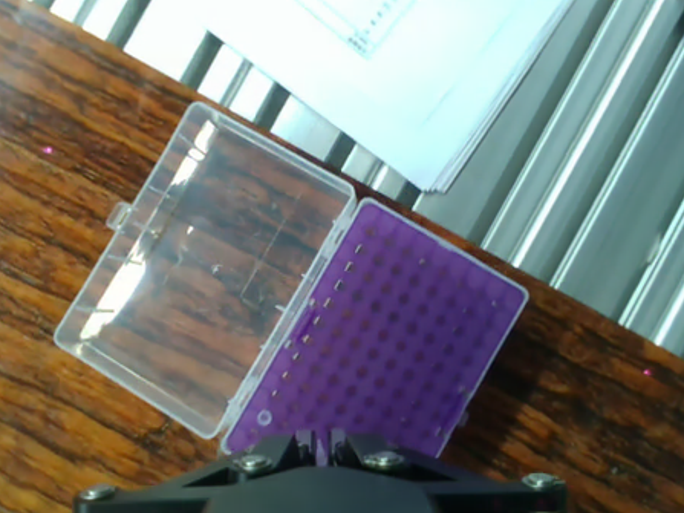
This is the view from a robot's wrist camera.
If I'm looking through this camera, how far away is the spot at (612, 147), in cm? From where the picture was taken, the spot at (612, 147) is about 34.7 centimetres away.
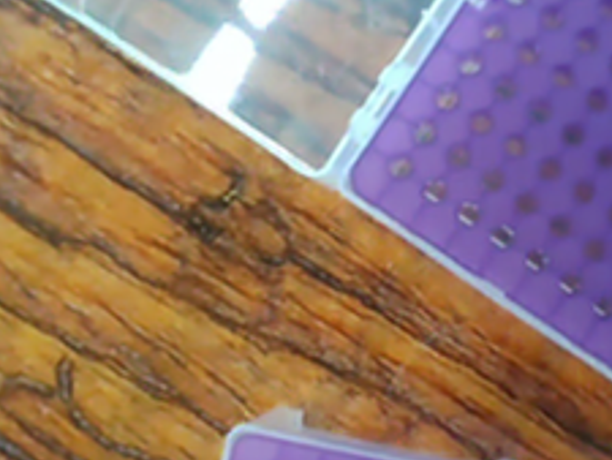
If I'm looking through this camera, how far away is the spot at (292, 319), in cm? From where the picture was taken, the spot at (292, 319) is about 31.1 centimetres away.
